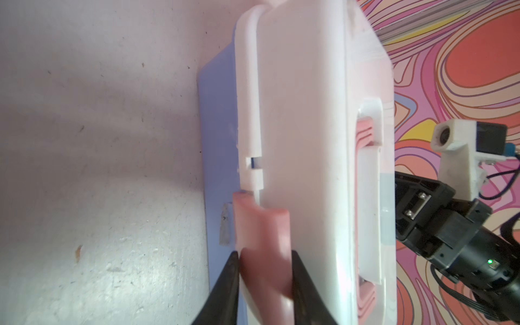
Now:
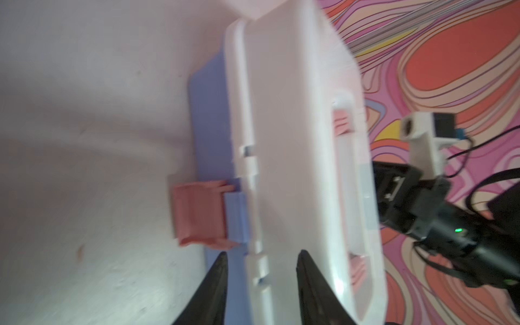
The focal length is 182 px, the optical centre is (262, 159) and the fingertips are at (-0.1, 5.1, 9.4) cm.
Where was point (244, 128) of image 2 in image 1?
[252, 137]
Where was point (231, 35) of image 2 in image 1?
[243, 26]
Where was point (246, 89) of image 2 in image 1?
[256, 90]
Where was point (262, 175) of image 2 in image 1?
[268, 191]
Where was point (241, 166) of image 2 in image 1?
[247, 178]
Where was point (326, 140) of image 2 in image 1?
[345, 163]
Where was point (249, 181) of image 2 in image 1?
[254, 195]
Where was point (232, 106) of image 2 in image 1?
[240, 109]
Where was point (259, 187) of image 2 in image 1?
[265, 202]
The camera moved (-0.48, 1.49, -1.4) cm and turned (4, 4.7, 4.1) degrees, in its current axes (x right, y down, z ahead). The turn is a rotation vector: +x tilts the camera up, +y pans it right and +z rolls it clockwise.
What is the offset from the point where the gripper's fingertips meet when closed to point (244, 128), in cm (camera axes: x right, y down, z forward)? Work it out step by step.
Match in image 1: (252, 137)
Lens distortion: small
Corrected for the turn = (252, 137) rotated by (-4, -4.7, -4.1) degrees = (236, 151)
Shift in y = 151 - 128 = 23 px
Pixels from centre = 151 - 159 = -8 px
Depth = (focal length * move down - pixels from centre * move ahead) / shift = (182 * 1.49 - (-8) * (-1.4)) / 23 = (271.18 - 11.2) / 23 = 259.98 / 23 = 11.3 cm
Right of the camera = (x - centre x) * depth / focal length = (244 - 262) * 11.3 / 182 = -1.1 cm
Down from the camera = (y - centre y) * depth / focal length = (128 - 159) * 11.3 / 182 = -1.9 cm
Offset = (right, down, depth) - fingertips = (-1.1, -1.9, 11.3) - (-0.1, 5.1, 9.4) = (-1.0, -7.0, 1.9) cm
Is that point where the fingertips would close? no
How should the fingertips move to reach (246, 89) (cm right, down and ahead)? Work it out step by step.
Match in image 1: (256, 90)
Lens distortion: small
Corrected for the turn = (256, 90) rotated by (-4, -4.7, -4.1) degrees = (237, 105)
Shift in y = 105 - 89 = 16 px
Pixels from centre = 105 - 159 = -54 px
Depth = (focal length * move down - pixels from centre * move ahead) / shift = (182 * 1.49 - (-54) * (-1.4)) / 16 = (271.18 - 75.6) / 16 = 195.58 / 16 = 12.2 cm
Right of the camera: about -1.1 cm
Down from the camera: about -4.4 cm
Offset = (right, down, depth) - fingertips = (-1.1, -4.4, 12.2) - (-0.1, 5.1, 9.4) = (-1.0, -9.5, 2.8) cm
Is that point where the fingertips would close? no
